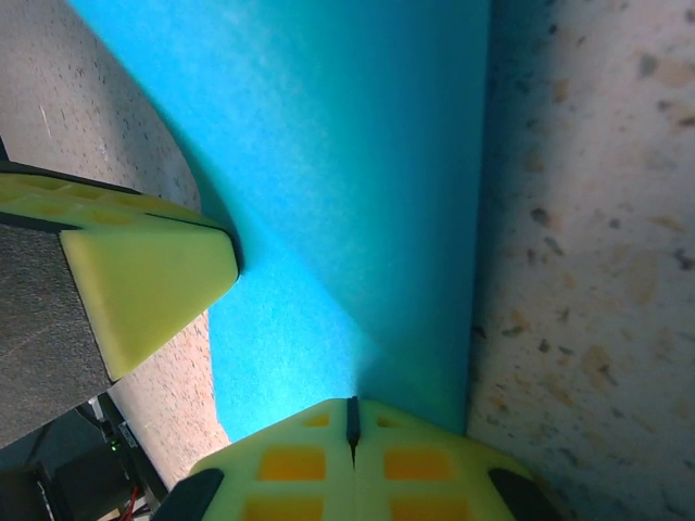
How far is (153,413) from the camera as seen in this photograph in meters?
0.30

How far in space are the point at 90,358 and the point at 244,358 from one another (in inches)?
1.97

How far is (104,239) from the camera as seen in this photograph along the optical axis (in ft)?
0.28

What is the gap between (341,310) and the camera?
0.278ft

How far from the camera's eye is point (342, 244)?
0.08 meters

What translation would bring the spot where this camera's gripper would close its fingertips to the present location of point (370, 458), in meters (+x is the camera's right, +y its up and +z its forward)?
(0.002, 0.005, -0.029)

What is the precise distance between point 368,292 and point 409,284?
0.01 meters

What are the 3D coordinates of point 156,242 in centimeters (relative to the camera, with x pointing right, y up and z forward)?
(-4.3, 0.5, 9.4)

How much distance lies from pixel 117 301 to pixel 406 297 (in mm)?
61

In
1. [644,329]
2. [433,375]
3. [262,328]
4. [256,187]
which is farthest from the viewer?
[262,328]

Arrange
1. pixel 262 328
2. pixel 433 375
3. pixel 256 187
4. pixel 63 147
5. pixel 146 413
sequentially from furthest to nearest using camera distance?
pixel 146 413, pixel 63 147, pixel 262 328, pixel 256 187, pixel 433 375

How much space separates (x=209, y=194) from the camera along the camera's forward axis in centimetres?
11.7

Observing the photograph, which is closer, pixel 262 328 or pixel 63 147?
pixel 262 328

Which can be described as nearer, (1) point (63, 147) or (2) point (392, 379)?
(2) point (392, 379)

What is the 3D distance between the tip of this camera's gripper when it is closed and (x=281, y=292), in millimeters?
34

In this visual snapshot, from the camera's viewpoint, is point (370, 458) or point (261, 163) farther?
point (261, 163)

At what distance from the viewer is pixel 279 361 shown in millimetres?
115

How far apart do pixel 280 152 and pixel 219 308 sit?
71 mm

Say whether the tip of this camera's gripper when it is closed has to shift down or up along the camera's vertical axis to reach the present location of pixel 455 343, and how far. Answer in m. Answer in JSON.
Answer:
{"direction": "up", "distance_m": 0.022}

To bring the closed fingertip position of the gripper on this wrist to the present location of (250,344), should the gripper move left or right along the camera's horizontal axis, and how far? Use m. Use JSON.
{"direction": "left", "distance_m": 0.031}

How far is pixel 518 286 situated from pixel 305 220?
0.04 meters

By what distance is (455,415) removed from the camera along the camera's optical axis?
7.2 centimetres

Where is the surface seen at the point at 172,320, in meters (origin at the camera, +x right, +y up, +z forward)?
(-0.042, -0.013, 0.100)

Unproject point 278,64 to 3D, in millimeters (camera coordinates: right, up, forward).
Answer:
(-12, 35, 75)

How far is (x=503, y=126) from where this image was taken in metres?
0.05

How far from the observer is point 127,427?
0.44 metres

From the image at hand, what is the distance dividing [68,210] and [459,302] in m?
0.09
